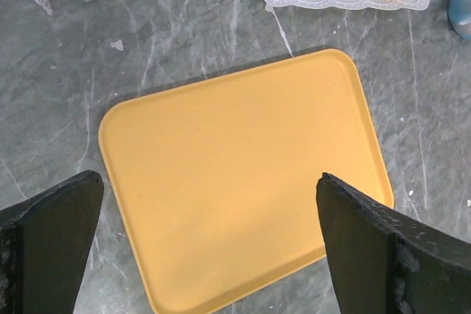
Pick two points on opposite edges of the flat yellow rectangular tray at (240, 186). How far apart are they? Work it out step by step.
Physical size ≈ 22.7 cm
Edge pixels: (218, 77), (282, 277)
Apparent size = √((282 − 218)² + (277 − 77)²) = 210 px
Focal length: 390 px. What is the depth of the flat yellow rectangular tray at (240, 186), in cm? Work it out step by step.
Distance = focal length × physical size / apparent size = 390 × 22.7 / 210 = 42.2 cm
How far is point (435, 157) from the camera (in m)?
0.522
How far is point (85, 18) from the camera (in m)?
0.374
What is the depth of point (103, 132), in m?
0.369
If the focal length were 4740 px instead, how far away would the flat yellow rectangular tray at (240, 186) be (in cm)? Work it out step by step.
Distance = focal length × physical size / apparent size = 4740 × 22.7 / 210 = 512.4 cm
